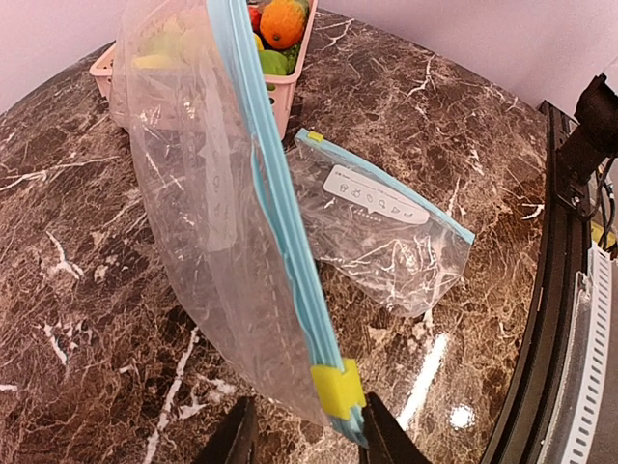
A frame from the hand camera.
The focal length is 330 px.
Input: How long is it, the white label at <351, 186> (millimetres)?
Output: 87
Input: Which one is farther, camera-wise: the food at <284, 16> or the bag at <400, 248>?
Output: food
